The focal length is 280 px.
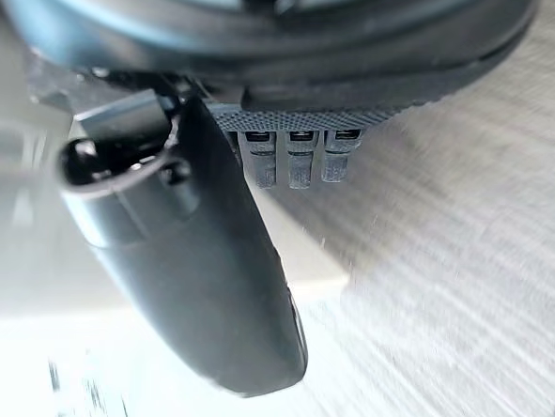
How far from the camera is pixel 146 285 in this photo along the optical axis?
55mm

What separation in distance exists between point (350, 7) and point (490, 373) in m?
0.699

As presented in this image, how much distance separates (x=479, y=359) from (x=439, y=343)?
0.229 ft

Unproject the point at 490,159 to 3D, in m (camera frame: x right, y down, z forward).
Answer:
(0.416, -0.096, 0.542)

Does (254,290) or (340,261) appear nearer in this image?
(254,290)

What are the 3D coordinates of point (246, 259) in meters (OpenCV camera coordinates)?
(-0.007, 0.011, 0.061)

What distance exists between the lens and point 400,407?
0.615 metres

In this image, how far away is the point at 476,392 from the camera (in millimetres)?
526

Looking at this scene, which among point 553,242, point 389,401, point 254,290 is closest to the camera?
point 254,290

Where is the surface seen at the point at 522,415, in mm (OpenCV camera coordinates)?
(433, 366, 476)

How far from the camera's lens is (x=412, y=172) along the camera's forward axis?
0.635m

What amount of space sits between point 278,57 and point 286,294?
0.185ft

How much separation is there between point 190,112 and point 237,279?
0.113 ft

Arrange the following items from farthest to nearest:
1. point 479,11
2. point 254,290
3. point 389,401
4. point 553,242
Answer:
point 389,401 → point 553,242 → point 254,290 → point 479,11

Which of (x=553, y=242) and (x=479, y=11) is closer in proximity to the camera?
(x=479, y=11)

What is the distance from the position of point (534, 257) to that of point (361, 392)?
0.477 m

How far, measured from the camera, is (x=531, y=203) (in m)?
0.497

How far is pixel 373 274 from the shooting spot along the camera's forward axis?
0.679m

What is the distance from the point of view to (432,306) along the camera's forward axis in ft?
1.937

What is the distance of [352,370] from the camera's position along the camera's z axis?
697 millimetres

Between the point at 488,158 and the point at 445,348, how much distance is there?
392 mm

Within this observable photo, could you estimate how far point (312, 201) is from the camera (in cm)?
81.1

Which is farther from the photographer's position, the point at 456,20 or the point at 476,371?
the point at 476,371
